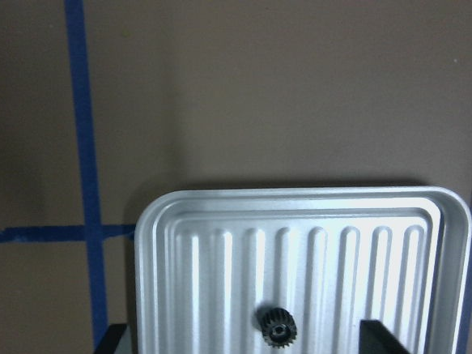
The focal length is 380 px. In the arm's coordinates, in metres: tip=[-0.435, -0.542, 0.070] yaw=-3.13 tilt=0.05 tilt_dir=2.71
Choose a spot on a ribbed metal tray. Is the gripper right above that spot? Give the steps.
Ribbed metal tray: at (339, 257)
Spot straight below the gripper: (228, 271)
Gap right in the image ≈ 0.070 m
Gap up in the image ≈ 0.007 m
Image right, in the arm's axes = (cos(yaw), sin(yaw)) = (cos(-3.13), sin(-3.13)) = (-1.000, -0.012)
Image up, in the arm's axes = (-sin(yaw), cos(yaw)) = (0.012, -1.000)
Move = gap right × image right + gap up × image up = 0.070 × (-1.000, -0.012) + 0.007 × (0.012, -1.000) = (-0.070, -0.008) m
Goal = tip + move = (-0.435, -0.542) + (-0.070, -0.008) = (-0.505, -0.550) m
Length of the move = √((-0.070)² + (-0.008)²) = 0.070 m
Lined up (within 0.02 m)? 0.070 ≥ 0.02, so no
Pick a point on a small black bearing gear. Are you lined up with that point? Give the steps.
Small black bearing gear: at (276, 323)
Spot straight below the gripper: (228, 271)
Gap right in the image ≈ 0.028 m
Gap up in the image ≈ -0.030 m
Image right, in the arm's axes = (cos(yaw), sin(yaw)) = (cos(-3.13), sin(-3.13)) = (-1.000, -0.012)
Image up, in the arm's axes = (-sin(yaw), cos(yaw)) = (0.012, -1.000)
Move = gap right × image right + gap up × image up = 0.028 × (-1.000, -0.012) + (-0.030) × (0.012, -1.000) = (-0.028, 0.030) m
Goal = tip + move = (-0.435, -0.542) + (-0.028, 0.030) = (-0.463, -0.512) m
Length of the move = √((-0.028)² + 0.030²) = 0.041 m
Lined up (within 0.02 m)? 0.041 ≥ 0.02, so no
